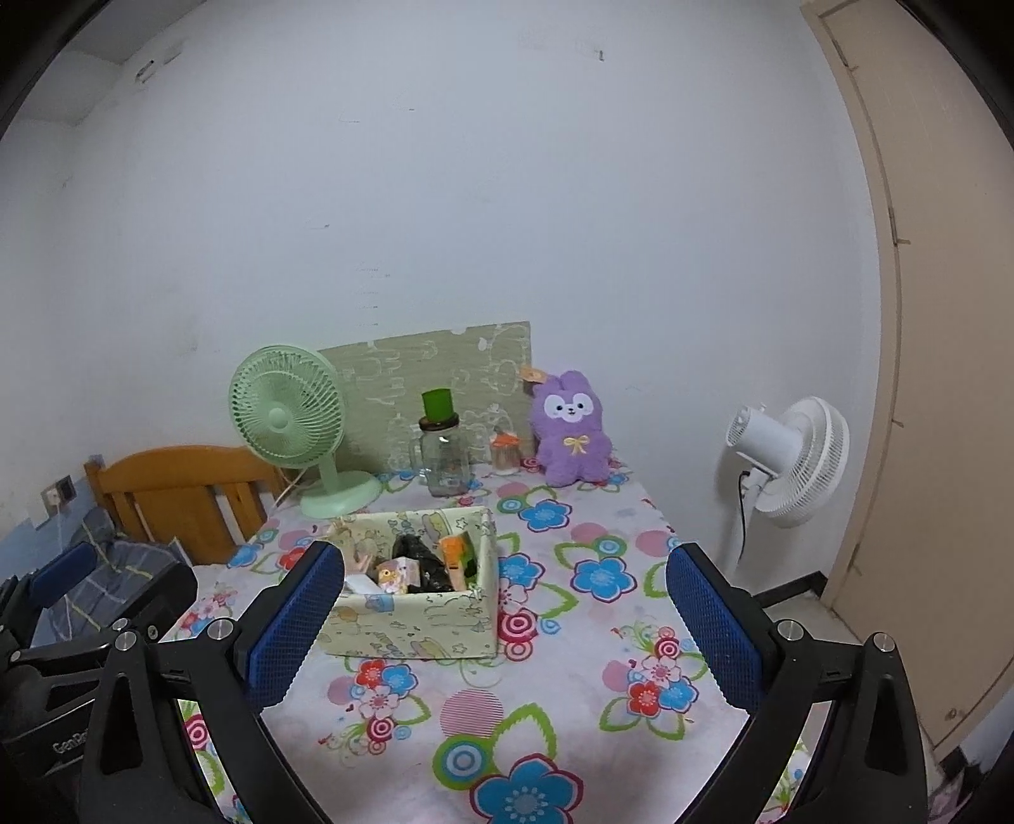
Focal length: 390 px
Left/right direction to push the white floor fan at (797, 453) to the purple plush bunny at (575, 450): left.
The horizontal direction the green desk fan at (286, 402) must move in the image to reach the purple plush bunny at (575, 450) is right.
